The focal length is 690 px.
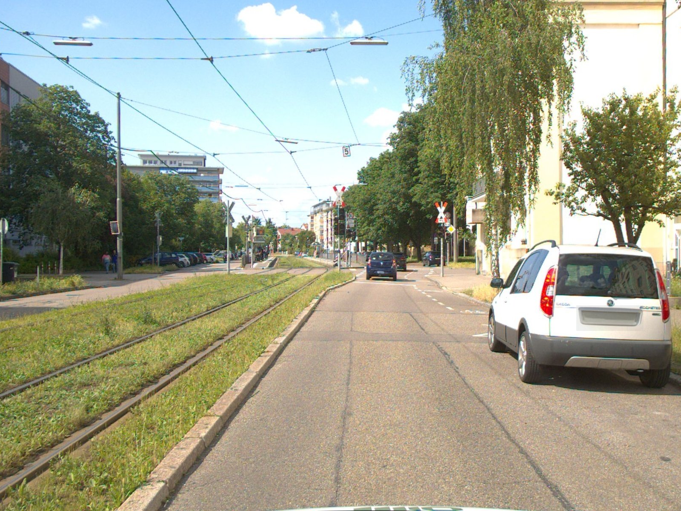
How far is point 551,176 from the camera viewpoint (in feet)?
99.8

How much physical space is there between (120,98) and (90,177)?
13178 mm

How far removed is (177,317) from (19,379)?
7.72 metres

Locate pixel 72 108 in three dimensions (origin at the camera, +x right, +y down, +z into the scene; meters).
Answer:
(-20.98, -10.94, 54.73)

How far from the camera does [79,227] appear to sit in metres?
42.7

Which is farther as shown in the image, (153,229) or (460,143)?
(153,229)

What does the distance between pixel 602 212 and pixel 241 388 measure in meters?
21.0

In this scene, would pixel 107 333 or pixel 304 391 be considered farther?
pixel 107 333

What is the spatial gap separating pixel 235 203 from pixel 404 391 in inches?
1433

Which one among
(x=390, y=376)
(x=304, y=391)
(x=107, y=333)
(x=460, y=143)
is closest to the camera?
(x=304, y=391)

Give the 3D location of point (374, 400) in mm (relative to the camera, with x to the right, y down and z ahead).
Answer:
(351, 1428, 7089)

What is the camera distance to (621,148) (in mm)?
23159

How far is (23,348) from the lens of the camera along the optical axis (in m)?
10.4

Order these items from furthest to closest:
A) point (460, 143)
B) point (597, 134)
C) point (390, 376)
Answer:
point (597, 134), point (460, 143), point (390, 376)

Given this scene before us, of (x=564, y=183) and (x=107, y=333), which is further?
(x=564, y=183)

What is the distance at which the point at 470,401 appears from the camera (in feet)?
23.5

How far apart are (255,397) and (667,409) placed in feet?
13.9

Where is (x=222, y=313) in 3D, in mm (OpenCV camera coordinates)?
(-2824, 1323, 16614)

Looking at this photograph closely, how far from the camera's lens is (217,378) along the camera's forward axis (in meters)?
8.17

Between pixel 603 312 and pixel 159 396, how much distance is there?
4.93 metres

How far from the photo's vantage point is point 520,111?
70.6 ft

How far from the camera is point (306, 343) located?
451 inches

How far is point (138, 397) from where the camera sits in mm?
7464
